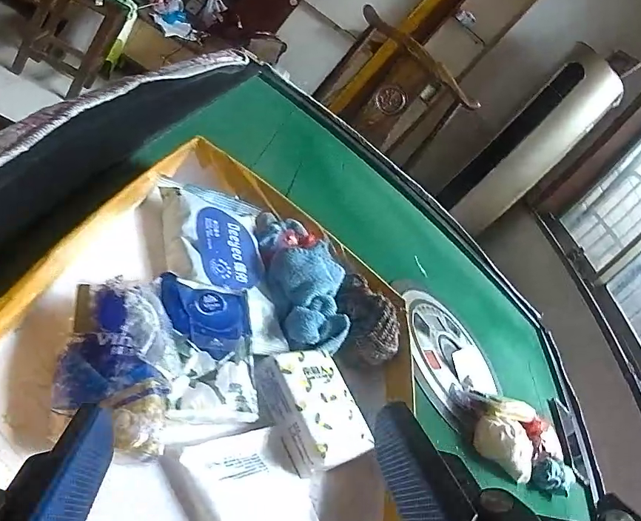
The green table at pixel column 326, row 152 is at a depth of 68.3 cm.
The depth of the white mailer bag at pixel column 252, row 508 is 19.4 cm.
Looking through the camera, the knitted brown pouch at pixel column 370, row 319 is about 32.7 cm away.
